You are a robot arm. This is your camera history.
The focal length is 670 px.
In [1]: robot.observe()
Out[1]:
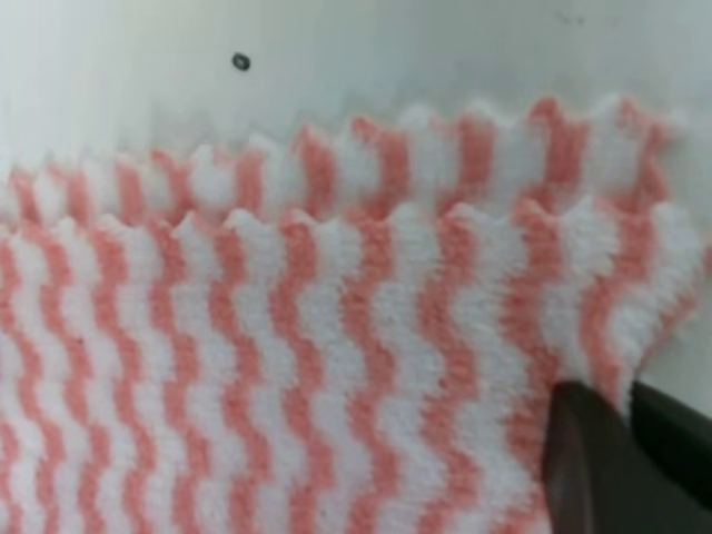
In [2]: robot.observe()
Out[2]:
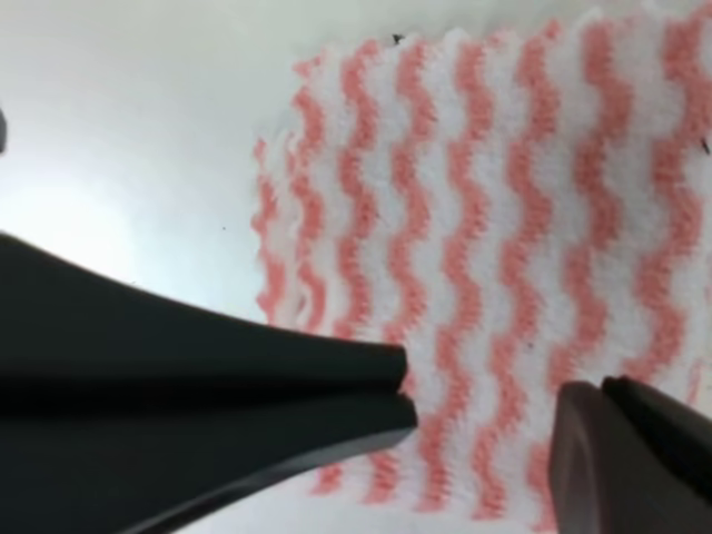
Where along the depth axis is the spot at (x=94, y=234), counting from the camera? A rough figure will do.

238 mm.

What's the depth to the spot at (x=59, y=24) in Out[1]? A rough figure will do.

150 mm.

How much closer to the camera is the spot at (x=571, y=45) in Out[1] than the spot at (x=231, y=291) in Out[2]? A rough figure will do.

96 mm.

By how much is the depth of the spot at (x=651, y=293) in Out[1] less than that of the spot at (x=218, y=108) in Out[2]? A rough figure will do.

80 mm.

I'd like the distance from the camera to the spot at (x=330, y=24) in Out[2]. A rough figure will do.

178 mm.

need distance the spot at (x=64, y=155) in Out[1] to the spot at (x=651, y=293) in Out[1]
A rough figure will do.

130 mm.

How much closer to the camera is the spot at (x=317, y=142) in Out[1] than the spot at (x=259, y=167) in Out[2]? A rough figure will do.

60 mm.

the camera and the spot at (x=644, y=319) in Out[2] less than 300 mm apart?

Yes.

